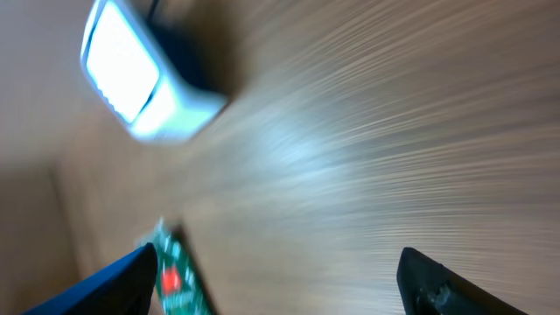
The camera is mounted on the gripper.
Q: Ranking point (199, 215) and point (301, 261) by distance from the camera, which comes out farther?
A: point (199, 215)
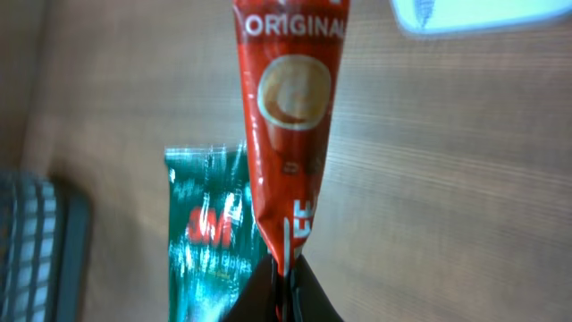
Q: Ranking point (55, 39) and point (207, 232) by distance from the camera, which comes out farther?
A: point (55, 39)
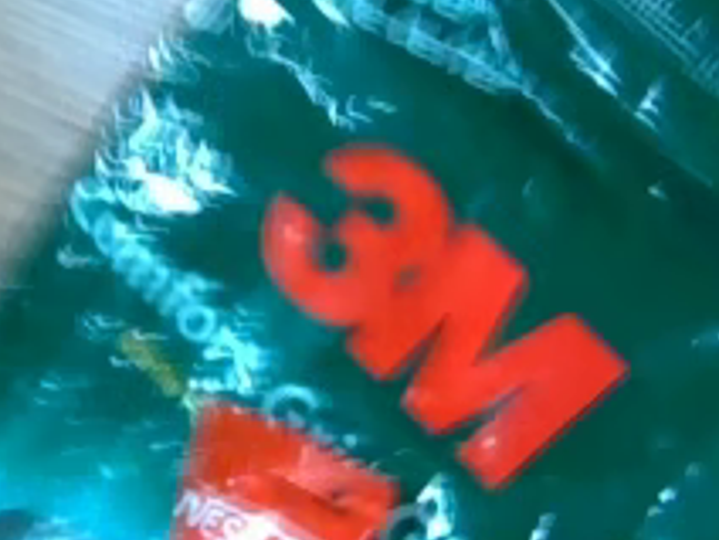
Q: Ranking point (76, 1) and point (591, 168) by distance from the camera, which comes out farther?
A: point (76, 1)
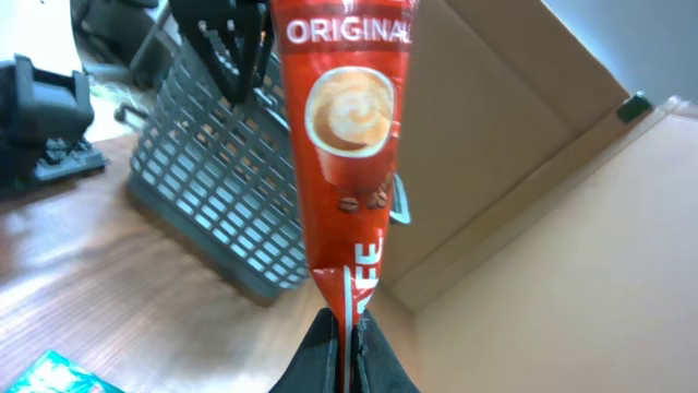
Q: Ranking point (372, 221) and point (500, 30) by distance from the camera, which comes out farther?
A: point (500, 30)
